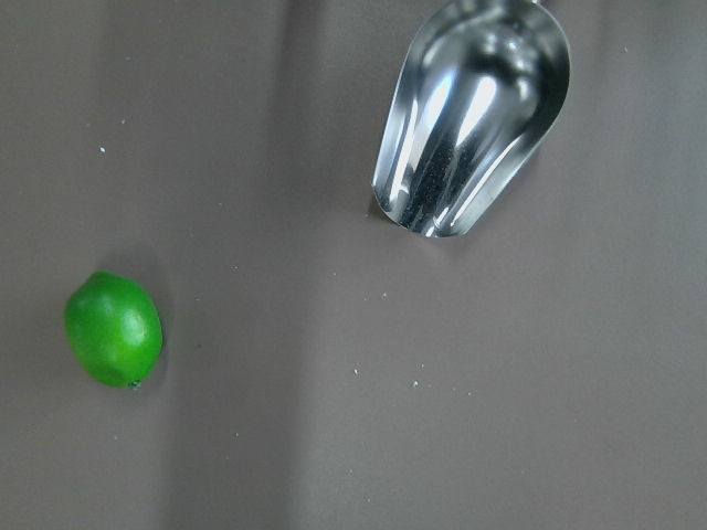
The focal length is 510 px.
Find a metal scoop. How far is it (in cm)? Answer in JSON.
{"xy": [470, 122], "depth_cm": 31.3}
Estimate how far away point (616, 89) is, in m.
0.334
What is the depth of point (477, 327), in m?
0.340
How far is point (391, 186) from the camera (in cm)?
32.3
